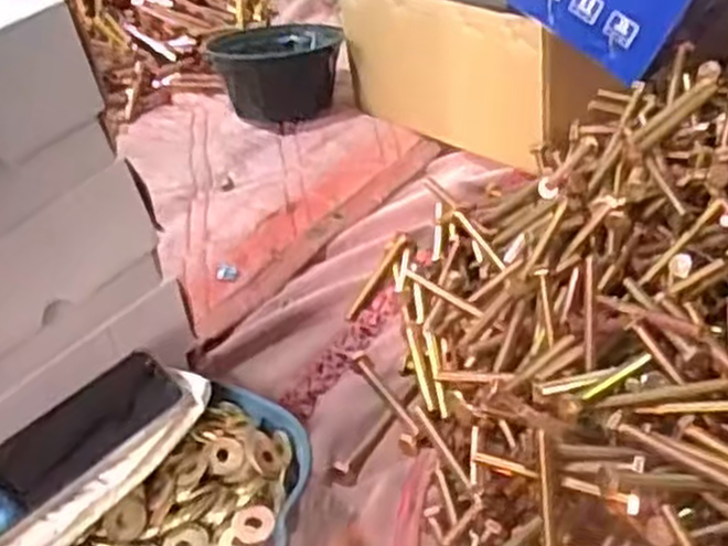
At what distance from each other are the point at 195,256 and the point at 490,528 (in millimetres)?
408

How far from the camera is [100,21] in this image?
1.128 metres

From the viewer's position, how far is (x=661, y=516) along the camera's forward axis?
1.590 ft

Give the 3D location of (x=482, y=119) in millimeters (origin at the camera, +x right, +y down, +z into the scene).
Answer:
(115, -149, 848)

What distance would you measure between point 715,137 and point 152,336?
1.454 feet

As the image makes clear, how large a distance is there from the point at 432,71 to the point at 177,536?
544 mm

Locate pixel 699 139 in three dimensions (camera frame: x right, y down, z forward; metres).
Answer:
(0.251, -0.100, 0.653)

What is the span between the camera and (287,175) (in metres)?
0.909

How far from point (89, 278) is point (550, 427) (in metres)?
0.313

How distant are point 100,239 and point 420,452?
0.261m

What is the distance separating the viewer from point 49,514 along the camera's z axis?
1.676 ft

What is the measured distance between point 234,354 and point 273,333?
1.47 inches

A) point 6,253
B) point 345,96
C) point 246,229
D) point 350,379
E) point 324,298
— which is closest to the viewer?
point 6,253

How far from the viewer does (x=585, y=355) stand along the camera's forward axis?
571 millimetres

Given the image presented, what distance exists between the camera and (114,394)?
60.8cm

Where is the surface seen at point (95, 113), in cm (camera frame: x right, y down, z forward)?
(-16.8, -10.0, 54.5)

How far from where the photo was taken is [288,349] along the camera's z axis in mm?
712

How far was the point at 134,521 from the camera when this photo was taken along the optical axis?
1.732ft

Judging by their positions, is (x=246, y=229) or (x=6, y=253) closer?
(x=6, y=253)

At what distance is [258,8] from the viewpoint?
1.268 meters

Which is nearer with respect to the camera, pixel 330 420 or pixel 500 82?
pixel 330 420

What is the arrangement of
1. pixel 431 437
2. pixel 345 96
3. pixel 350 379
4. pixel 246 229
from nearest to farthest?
pixel 431 437, pixel 350 379, pixel 246 229, pixel 345 96

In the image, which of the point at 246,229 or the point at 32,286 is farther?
the point at 246,229
